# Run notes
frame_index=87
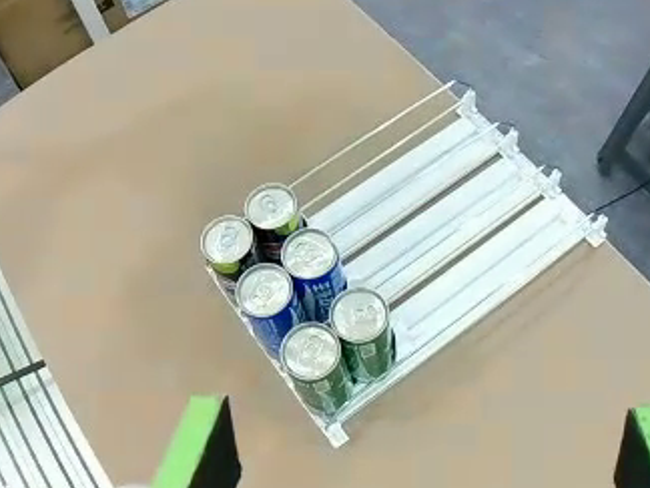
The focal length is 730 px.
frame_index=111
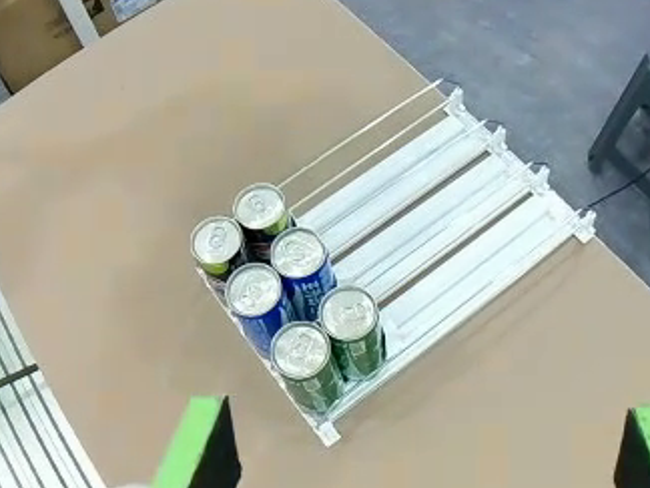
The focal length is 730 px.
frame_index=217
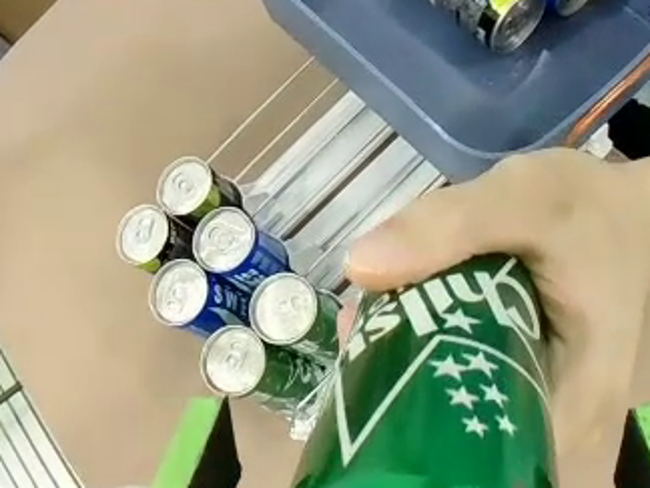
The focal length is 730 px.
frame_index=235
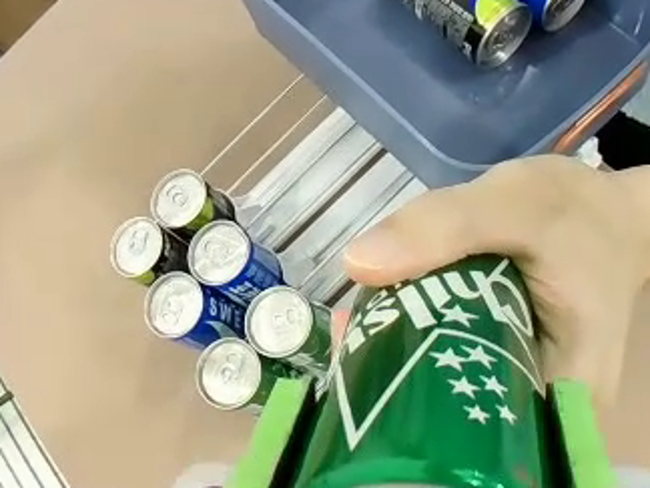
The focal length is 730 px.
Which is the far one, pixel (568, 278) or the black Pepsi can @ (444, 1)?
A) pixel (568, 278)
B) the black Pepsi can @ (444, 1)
B) the black Pepsi can @ (444, 1)
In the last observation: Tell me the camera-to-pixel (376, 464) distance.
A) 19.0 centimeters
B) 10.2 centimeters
B) 10.2 centimeters
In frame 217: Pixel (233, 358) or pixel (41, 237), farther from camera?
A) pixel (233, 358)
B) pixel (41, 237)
B) pixel (41, 237)
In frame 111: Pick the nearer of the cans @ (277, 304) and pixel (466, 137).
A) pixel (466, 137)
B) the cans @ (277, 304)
B) the cans @ (277, 304)
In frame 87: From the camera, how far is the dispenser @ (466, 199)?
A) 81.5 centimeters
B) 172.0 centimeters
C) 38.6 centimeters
A) 81.5 centimeters
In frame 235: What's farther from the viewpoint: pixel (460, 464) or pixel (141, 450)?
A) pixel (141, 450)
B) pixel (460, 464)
A) pixel (141, 450)
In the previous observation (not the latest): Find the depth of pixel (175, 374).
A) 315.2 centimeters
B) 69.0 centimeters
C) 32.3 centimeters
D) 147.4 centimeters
B) 69.0 centimeters
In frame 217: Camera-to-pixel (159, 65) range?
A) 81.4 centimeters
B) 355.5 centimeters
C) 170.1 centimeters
A) 81.4 centimeters
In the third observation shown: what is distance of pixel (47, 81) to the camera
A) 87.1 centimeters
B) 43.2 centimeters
A) 87.1 centimeters
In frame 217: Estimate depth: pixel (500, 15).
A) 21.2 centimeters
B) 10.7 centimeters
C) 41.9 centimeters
C) 41.9 centimeters
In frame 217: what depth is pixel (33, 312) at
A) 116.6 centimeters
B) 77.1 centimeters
B) 77.1 centimeters
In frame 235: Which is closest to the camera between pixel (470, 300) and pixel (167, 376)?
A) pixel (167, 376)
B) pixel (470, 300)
B) pixel (470, 300)
